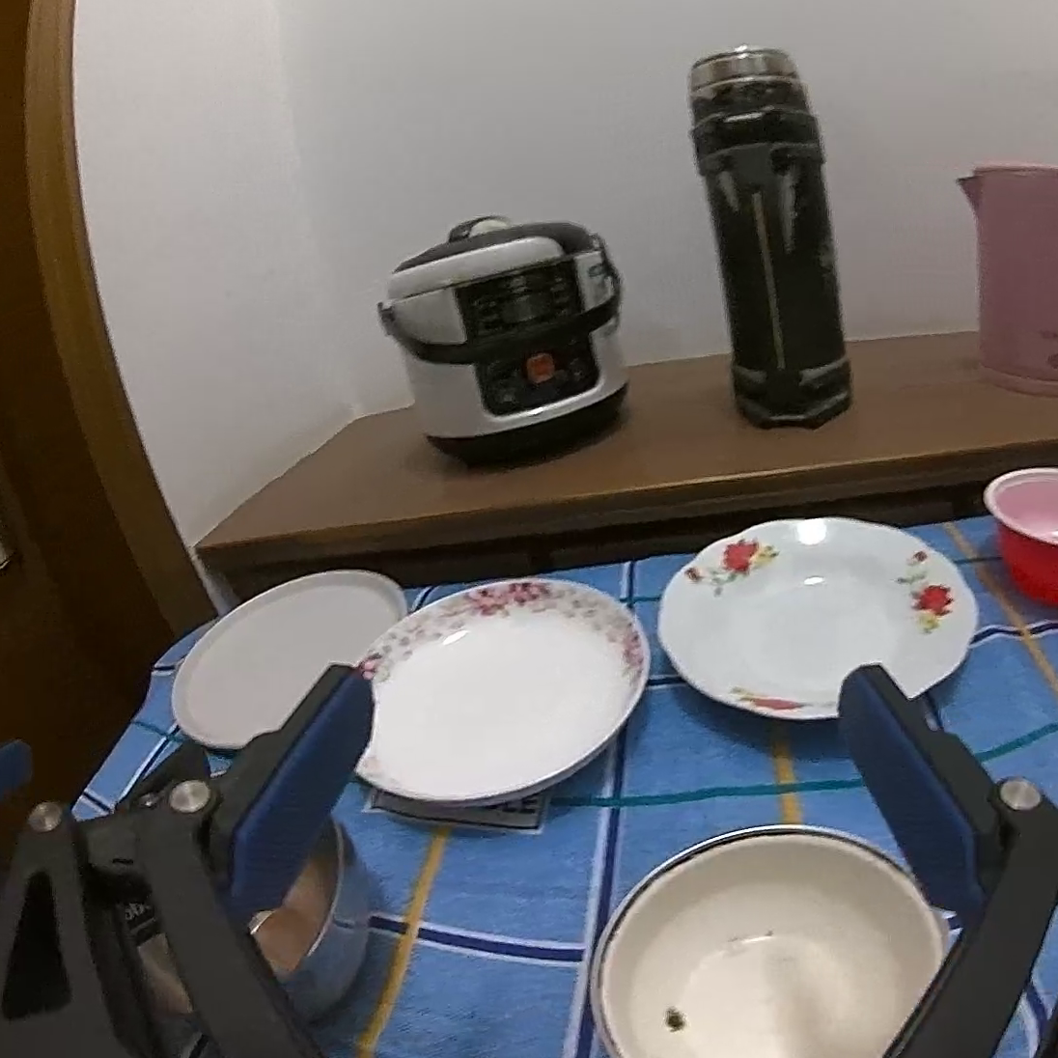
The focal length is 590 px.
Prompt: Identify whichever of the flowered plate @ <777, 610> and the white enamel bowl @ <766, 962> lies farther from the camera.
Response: The flowered plate.

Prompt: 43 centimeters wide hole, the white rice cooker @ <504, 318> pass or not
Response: Yes.

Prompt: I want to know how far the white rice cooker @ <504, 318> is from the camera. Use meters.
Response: About 0.466 meters.

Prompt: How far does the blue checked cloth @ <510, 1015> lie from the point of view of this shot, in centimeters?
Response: About 15.8 centimeters.

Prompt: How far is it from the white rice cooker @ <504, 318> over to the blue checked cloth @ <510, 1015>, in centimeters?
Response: About 46.4 centimeters.

